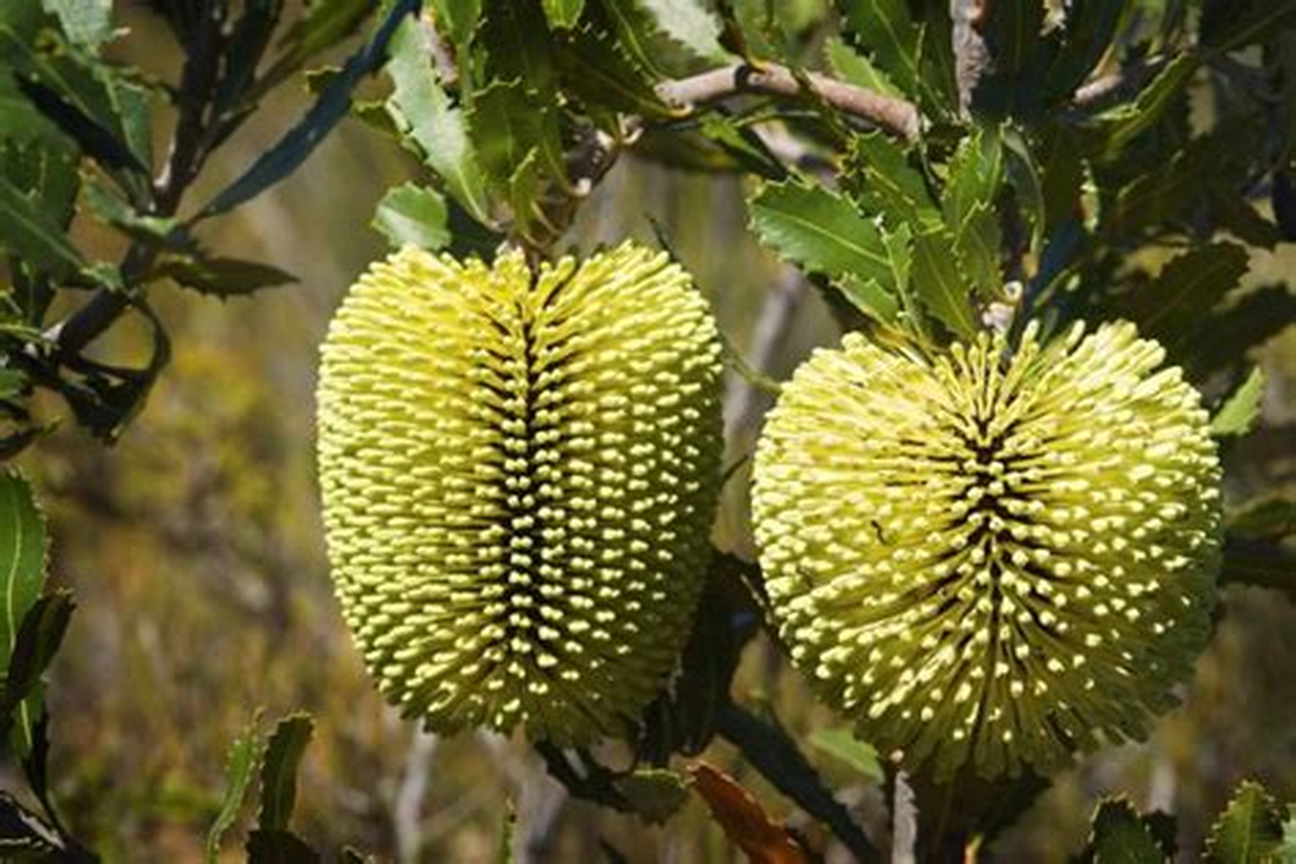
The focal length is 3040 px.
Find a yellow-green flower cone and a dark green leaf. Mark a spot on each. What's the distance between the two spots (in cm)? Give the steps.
Yellow-green flower cone: at (518, 482), depth ≈ 55.7 cm
Dark green leaf: at (436, 121), depth ≈ 60.0 cm
Offset across the image ≈ 7.3 cm
Depth offset = 60.0 - 55.7 = 4.3 cm
Total distance = sqrt(offset across the image^2 + depth offset^2) = sqrt(7.3^2 + 4.3^2) = 8.5 cm
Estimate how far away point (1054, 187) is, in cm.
57.8
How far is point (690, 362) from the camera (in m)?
0.569
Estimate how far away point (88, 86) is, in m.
0.611
